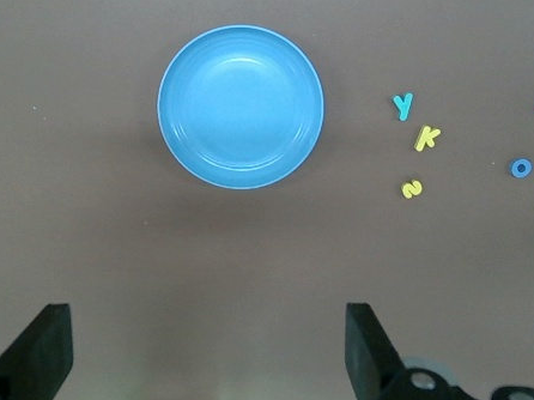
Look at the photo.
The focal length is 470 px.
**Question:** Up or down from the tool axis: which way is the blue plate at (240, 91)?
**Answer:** Up

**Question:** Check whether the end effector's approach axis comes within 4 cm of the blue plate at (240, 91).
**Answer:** Nope

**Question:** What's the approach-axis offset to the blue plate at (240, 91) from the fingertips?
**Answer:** 40.9 cm

